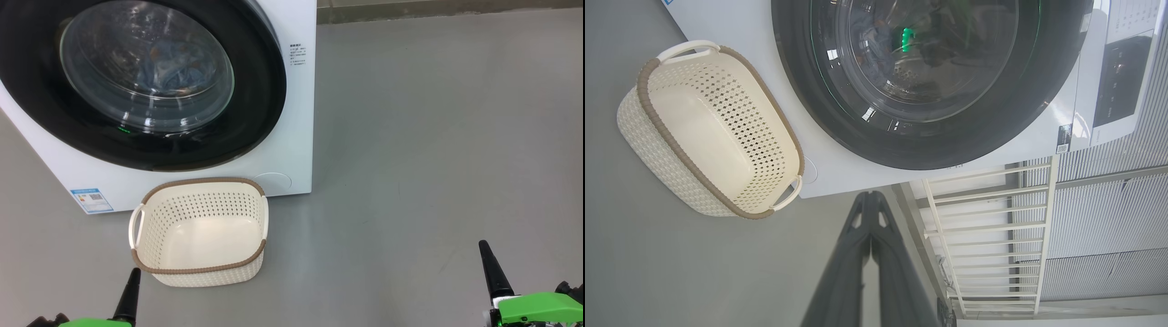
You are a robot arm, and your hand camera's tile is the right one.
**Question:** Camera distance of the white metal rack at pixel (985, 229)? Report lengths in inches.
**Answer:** Approximately 69.5in.

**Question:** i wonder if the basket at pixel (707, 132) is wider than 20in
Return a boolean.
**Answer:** False

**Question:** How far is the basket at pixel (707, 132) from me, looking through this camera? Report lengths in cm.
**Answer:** I'd estimate 45.7cm.

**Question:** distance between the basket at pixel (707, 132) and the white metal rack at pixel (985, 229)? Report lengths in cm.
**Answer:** Close to 191.0cm.

